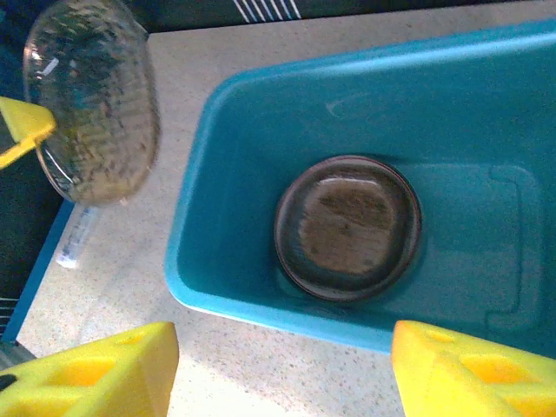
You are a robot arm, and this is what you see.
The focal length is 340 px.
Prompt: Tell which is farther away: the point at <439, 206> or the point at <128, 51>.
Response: the point at <439, 206>

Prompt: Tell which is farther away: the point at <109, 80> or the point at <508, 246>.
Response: the point at <508, 246>

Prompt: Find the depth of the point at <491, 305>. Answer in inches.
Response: 13.3 inches

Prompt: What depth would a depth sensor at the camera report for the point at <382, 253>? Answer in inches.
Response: 14.2 inches

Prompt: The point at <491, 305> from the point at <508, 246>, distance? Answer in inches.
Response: 2.5 inches

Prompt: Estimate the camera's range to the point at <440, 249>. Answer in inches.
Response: 14.7 inches

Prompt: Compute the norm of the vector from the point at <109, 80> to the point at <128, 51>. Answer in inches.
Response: 1.2 inches

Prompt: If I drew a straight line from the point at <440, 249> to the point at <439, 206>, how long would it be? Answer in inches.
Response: 2.0 inches

